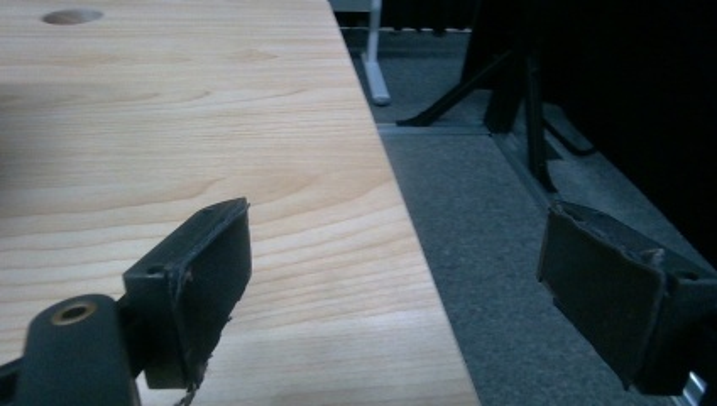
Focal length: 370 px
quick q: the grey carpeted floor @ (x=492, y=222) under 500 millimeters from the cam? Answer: no
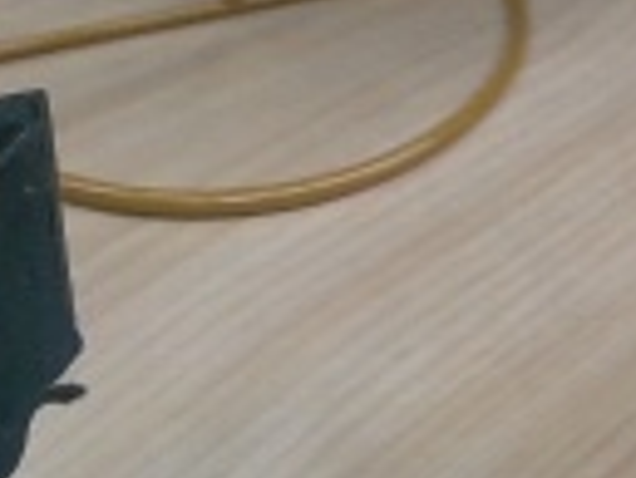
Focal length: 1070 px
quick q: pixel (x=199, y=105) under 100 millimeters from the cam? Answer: no
